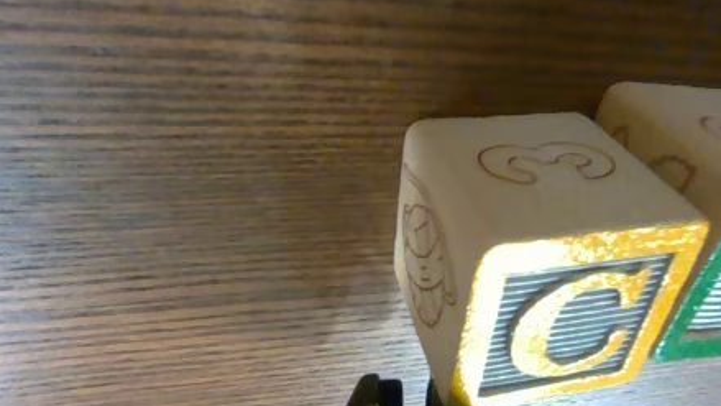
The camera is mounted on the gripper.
### In three-dimensional space, how far apart are point 639,142 and point 13,40?
Looks like 8.0 cm.

### Camera distance of point 639,142?
Estimated at 7.2 cm.

### Point 498,161 is how far from the camera?
Approximately 6.6 cm.

### how far away is point 299,107 from the camera in this shot
About 7.5 cm.

### depth of point 248,280 relative to point 243,13, how much more
Looks like 2.3 cm.

### Depth to point 13,40, please.
The camera is 6.4 cm from point 13,40.

### depth of point 314,158
I'd estimate 7.9 cm.

